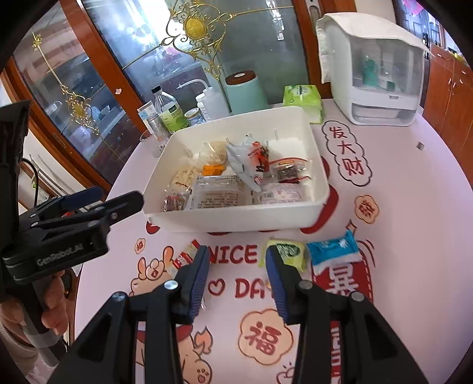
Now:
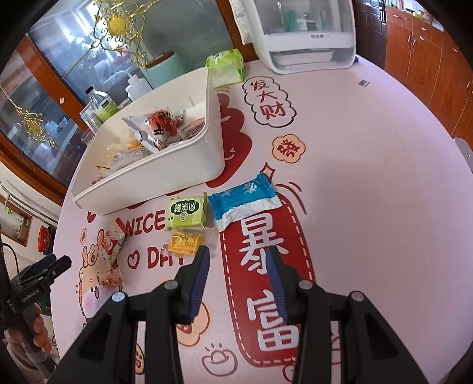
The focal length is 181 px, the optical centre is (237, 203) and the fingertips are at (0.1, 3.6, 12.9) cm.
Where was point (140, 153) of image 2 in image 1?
[234, 183]
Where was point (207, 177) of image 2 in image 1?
[304, 224]
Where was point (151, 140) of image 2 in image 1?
[251, 175]
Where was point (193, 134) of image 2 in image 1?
[289, 177]
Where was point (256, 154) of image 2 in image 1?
[342, 209]
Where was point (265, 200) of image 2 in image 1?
[352, 255]
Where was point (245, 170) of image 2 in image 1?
[334, 223]
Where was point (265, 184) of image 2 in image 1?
[352, 241]
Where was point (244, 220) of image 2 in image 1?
[332, 267]
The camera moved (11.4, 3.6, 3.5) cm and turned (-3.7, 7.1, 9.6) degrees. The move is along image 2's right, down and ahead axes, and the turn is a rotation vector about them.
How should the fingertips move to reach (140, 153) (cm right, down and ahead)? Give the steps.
Match in image 1: (234, 183)
Lens distortion: too large to triangulate
Depth by eye ~ 26.4 cm
Right of the camera ~ -16.2 cm
Down from the camera ~ -8.4 cm
Offset = (right, down, depth) - fingertips = (-16.2, -8.4, 26.4) - (0.1, 3.6, 12.9) = (-16.3, -12.0, 13.5) cm
Would the fingertips close on that exact spot? no
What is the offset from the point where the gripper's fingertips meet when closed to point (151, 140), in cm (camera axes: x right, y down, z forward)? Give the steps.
Match in image 1: (251, 175)
Lens distortion: too large to triangulate
Depth by eye ~ 24.9 cm
Right of the camera ~ -13.4 cm
Down from the camera ~ -9.9 cm
Offset = (right, down, depth) - fingertips = (-13.4, -9.9, 24.9) - (0.1, 3.6, 12.9) = (-13.5, -13.5, 12.0) cm
Would the fingertips close on that exact spot? no
